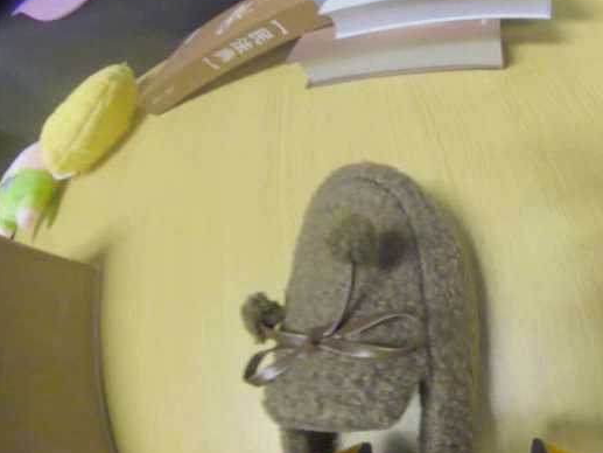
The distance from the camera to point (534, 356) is 16 cm.
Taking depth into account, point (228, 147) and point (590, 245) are 30 cm apart.
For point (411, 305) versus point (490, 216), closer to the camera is point (411, 305).
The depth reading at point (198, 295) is 28 cm.
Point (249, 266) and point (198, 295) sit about 5 cm from each other.
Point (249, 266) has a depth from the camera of 27 cm.
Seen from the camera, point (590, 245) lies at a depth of 17 cm.
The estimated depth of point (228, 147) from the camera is 35 cm.
